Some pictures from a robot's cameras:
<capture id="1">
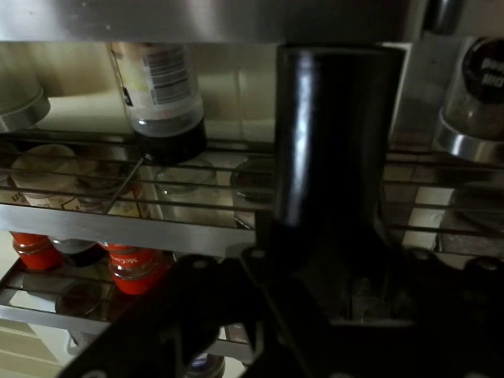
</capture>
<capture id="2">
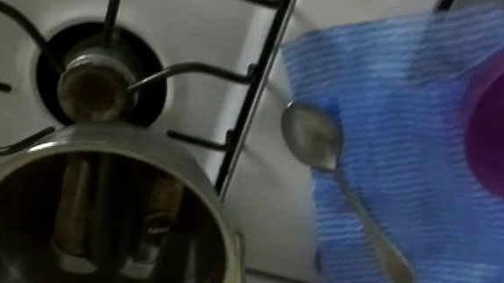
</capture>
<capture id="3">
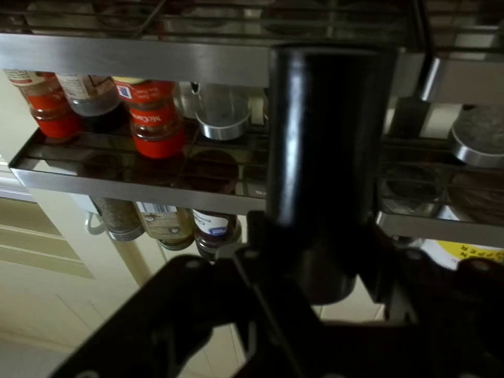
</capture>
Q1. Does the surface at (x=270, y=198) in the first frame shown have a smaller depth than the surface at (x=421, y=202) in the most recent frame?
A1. Yes

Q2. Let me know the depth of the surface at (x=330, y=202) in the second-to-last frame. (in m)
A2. 0.520

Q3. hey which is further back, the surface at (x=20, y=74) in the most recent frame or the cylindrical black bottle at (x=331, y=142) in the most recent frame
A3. surface at (x=20, y=74) in the most recent frame

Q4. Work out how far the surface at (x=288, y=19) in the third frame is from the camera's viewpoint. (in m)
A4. 0.234

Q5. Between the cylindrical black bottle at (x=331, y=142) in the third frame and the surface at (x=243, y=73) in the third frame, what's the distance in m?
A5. 0.104

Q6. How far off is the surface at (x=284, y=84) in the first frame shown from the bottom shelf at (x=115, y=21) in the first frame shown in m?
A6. 0.069

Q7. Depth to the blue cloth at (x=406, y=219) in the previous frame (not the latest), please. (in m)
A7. 0.510

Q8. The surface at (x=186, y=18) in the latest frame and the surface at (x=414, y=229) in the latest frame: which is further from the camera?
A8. surface at (x=414, y=229) in the latest frame

